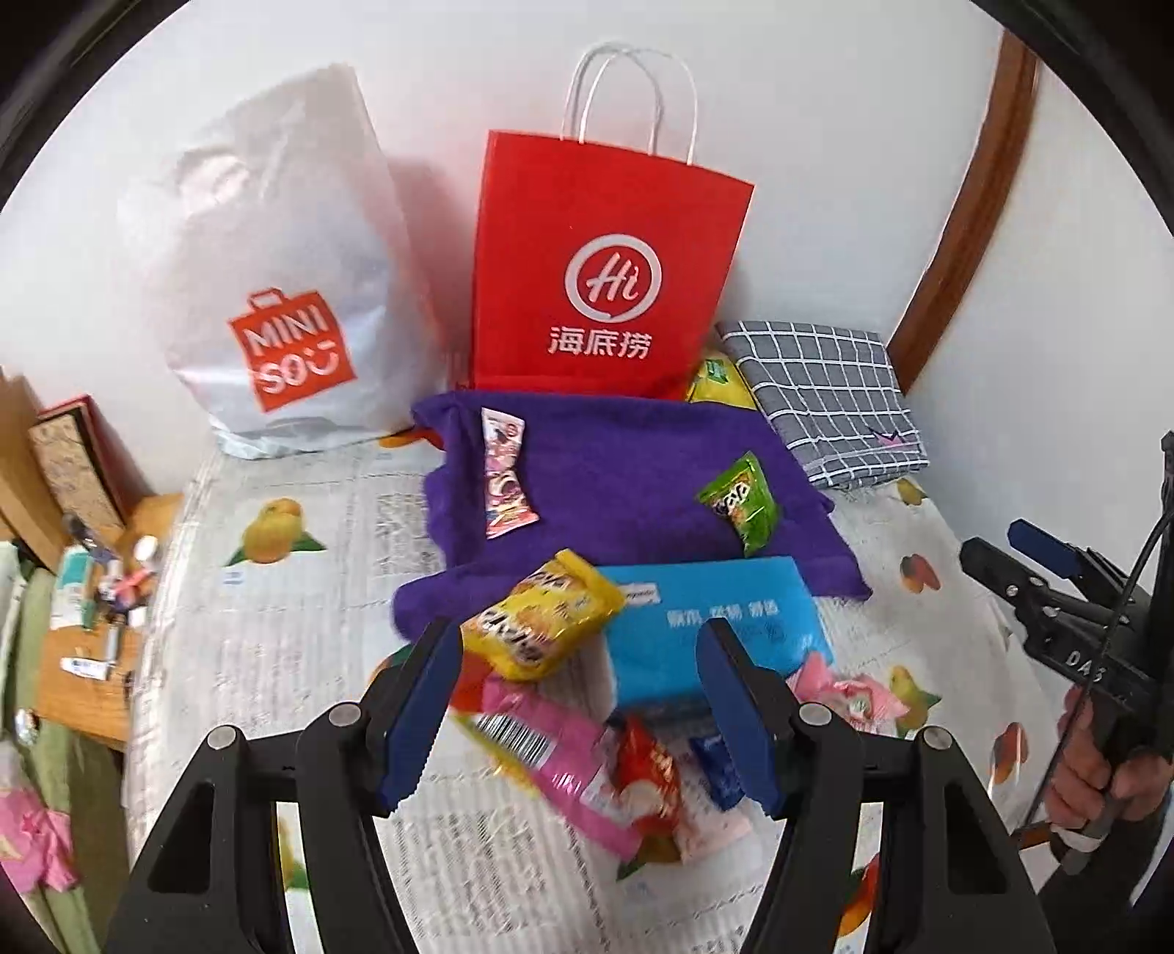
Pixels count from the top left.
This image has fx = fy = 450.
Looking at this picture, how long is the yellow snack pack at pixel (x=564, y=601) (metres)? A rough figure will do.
0.08

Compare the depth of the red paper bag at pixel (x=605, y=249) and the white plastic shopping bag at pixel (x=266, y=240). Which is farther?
red paper bag

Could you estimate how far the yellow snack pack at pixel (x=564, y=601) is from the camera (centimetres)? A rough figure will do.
23

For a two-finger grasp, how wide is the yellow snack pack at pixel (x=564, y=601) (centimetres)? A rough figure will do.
5

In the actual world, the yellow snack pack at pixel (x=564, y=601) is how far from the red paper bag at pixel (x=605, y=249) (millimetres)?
274

